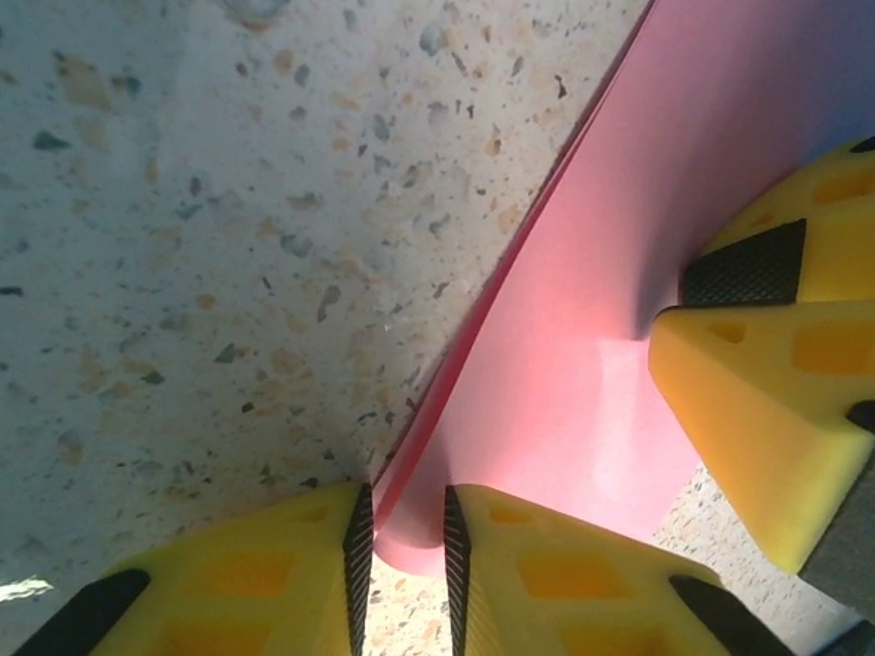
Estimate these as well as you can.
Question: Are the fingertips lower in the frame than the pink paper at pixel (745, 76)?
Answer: yes

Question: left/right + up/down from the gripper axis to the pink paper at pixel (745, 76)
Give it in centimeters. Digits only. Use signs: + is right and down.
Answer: (+5.7, -6.2)

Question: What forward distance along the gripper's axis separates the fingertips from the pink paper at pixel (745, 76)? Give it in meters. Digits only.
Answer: 0.037

